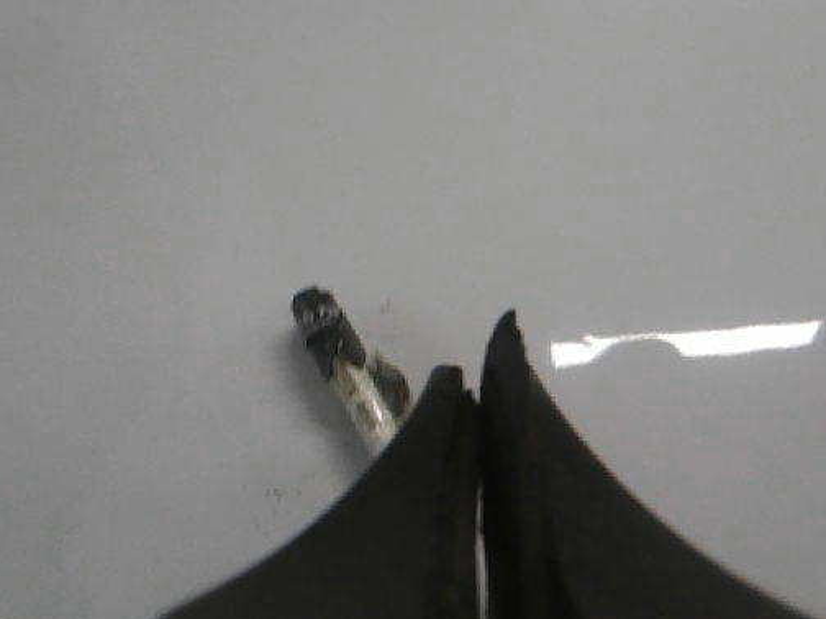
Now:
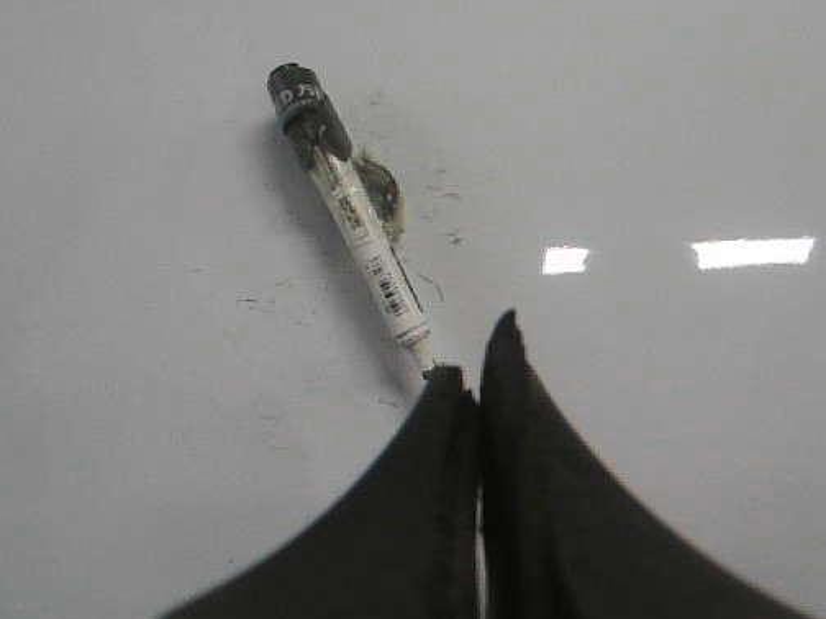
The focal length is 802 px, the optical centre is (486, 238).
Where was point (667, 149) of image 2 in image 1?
[642, 340]
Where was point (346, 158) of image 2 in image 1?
[362, 365]
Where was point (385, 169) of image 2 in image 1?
[396, 368]
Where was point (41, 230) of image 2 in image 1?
[94, 436]
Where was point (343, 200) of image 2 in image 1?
[360, 405]
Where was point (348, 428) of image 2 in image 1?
hidden
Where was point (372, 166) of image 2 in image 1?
[384, 366]
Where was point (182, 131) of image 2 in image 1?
[217, 342]
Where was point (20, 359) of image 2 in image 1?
[75, 556]
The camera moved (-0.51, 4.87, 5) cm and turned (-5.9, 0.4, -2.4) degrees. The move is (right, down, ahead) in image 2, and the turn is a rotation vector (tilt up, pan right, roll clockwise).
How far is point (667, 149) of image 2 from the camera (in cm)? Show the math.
In image 1: (642, 340)
Lens distortion: small
Without the rotation = (642, 340) rotated by (5.9, -0.4, 2.4) degrees = (632, 263)
Shift in y = 263 - 149 = 114 px
Pixels from centre = 263 - 238 = 25 px
Depth = (focal length * move down - pixels from centre * move ahead) / shift = (802 * 4.87 - 25 * 5) / 114 = (3905.74 - 125) / 114 = 3780.74 / 114 = 33.2 cm
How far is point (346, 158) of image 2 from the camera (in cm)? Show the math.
In image 1: (362, 365)
Lens distortion: small
Without the rotation = (362, 365) rotated by (5.9, -0.4, 2.4) degrees = (354, 276)
Shift in y = 276 - 158 = 118 px
Pixels from centre = 276 - 238 = 38 px
Depth = (focal length * move down - pixels from centre * move ahead) / shift = (802 * 4.87 - 38 * 5) / 118 = (3905.74 - 190) / 118 = 3715.74 / 118 = 31.5 cm
